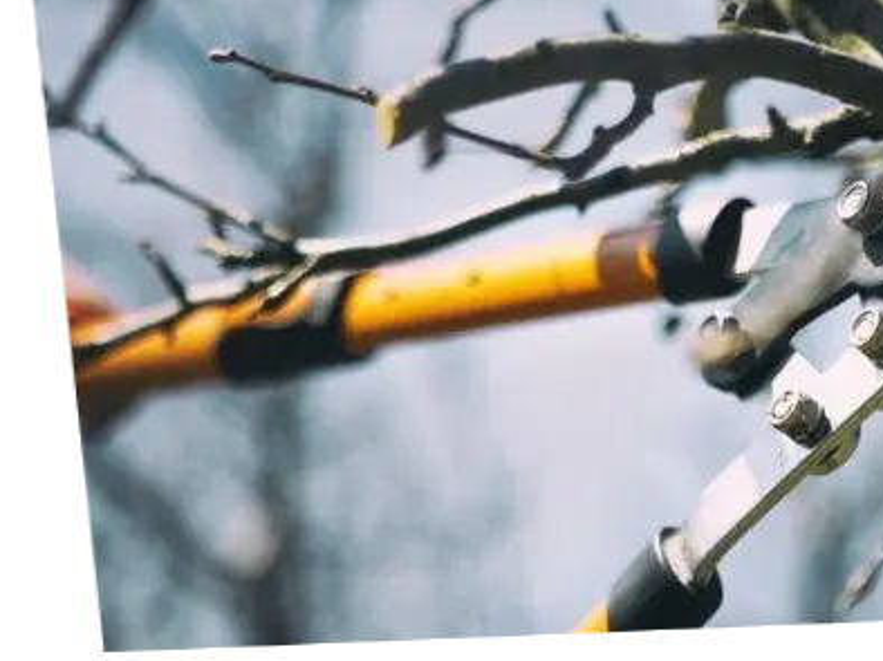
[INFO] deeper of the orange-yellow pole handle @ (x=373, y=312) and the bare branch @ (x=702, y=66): the orange-yellow pole handle
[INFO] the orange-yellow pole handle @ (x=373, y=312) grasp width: 3 centimetres
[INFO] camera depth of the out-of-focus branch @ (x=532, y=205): 109 centimetres
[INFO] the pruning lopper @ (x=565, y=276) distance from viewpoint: 107 centimetres
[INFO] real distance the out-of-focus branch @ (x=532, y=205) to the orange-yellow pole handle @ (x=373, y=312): 7 centimetres
